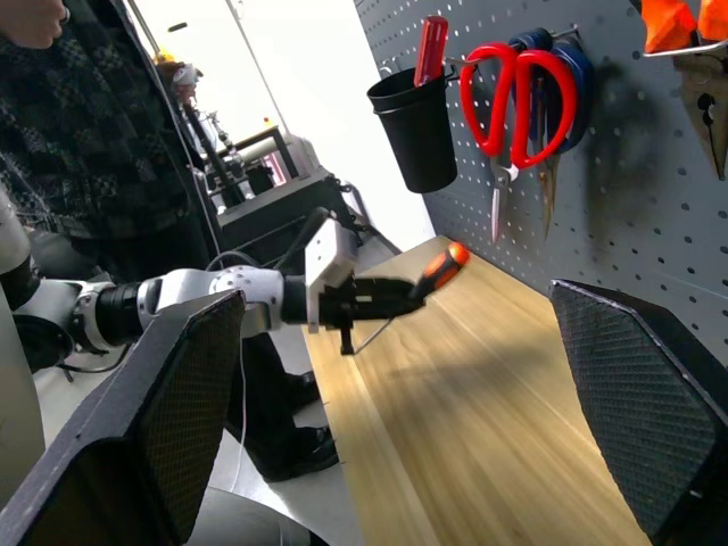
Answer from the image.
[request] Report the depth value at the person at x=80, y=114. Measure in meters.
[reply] 0.840 m
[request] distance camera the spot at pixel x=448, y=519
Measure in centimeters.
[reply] 34.0 cm
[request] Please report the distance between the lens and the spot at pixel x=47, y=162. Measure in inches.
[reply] 33.4 in
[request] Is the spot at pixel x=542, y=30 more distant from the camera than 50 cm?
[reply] No
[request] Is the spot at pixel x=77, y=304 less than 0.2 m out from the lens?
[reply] No
